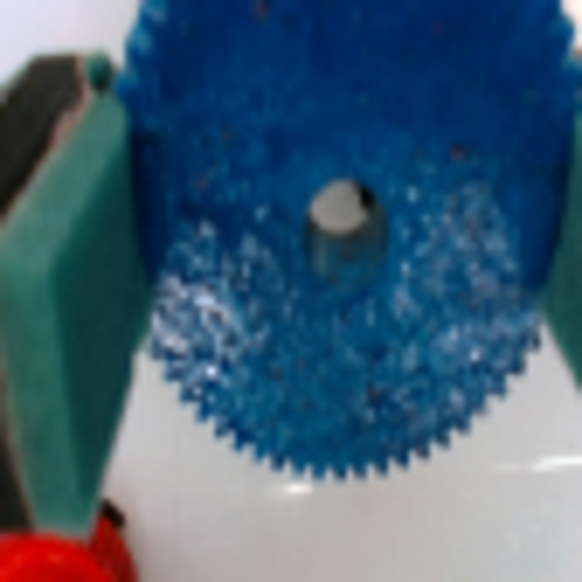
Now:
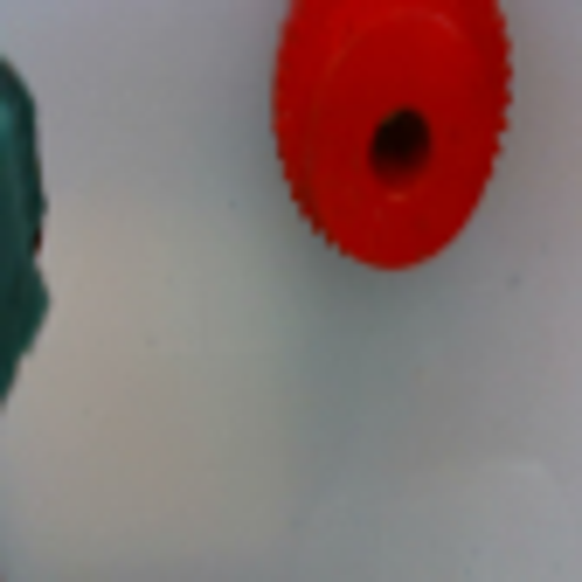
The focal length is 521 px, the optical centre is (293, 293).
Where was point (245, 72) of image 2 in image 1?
out of view
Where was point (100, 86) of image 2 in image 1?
out of view
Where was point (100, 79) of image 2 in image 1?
out of view
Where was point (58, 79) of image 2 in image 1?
out of view
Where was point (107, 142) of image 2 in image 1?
out of view
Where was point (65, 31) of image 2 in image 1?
out of view
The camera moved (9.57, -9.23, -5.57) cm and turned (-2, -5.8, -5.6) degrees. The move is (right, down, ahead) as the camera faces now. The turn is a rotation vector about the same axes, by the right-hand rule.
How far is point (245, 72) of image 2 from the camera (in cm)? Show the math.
In image 1: out of view, so can't triangulate
Depth by eye ≈ 30.2 cm
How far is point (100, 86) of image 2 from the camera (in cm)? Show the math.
In image 1: out of view, so can't triangulate
Depth by eye ≈ 30.0 cm
